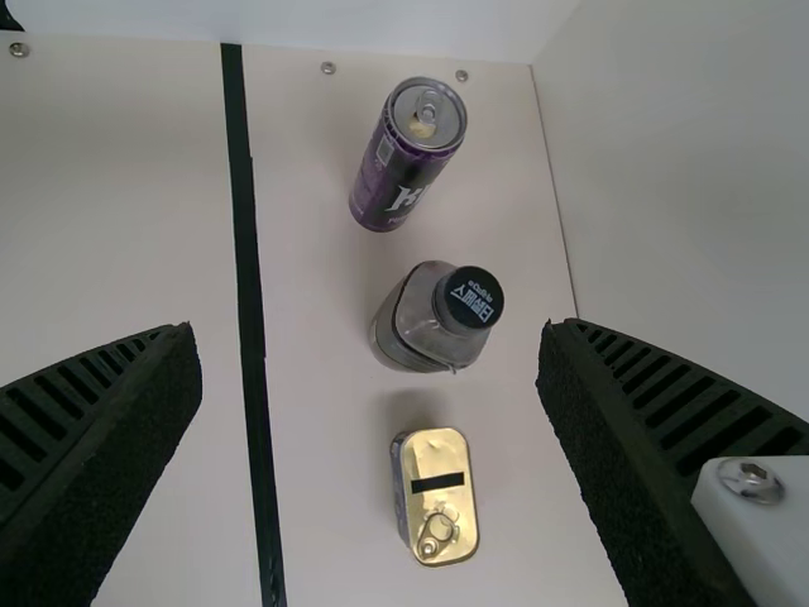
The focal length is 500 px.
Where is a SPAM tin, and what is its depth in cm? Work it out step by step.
Pixel: (436, 495)
Edge pixels: (426, 430), (443, 565)
Apparent span = √((443 − 426)² + (565 − 430)²) = 136 px
True span ≈ 9.9 cm
Distance = focal length × true span ÷ apparent span = 500 × 9.9 ÷ 136 = 36.4 cm
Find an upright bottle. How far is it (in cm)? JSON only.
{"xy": [436, 318], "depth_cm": 29.8}
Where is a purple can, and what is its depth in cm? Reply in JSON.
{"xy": [402, 157], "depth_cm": 32.8}
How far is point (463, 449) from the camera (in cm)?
39.1
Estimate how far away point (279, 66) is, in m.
0.47
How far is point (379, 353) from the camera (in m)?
0.40
